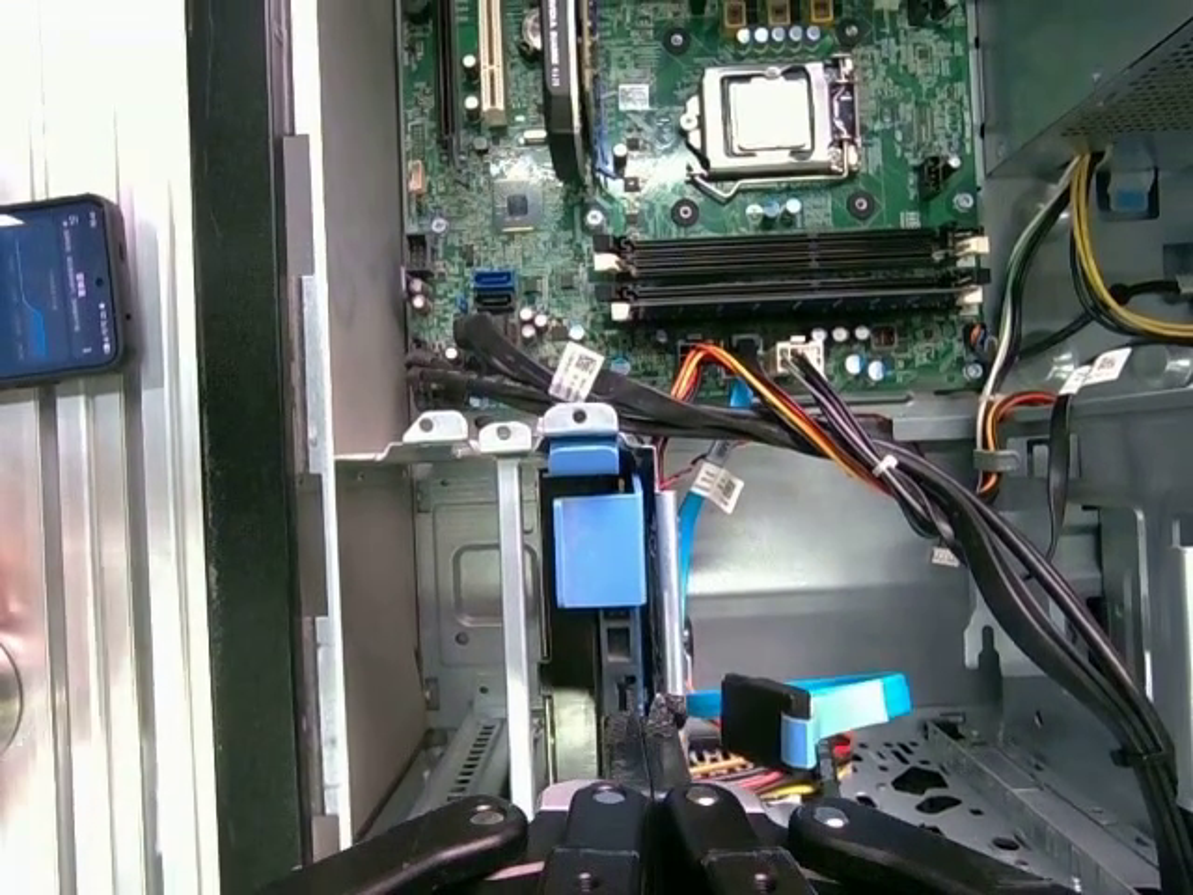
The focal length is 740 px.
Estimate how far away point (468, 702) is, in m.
0.326
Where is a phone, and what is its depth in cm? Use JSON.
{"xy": [56, 288], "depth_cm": 32.2}
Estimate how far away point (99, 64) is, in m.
0.336
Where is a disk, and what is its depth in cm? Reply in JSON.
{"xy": [597, 552], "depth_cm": 17.3}
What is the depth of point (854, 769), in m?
0.293
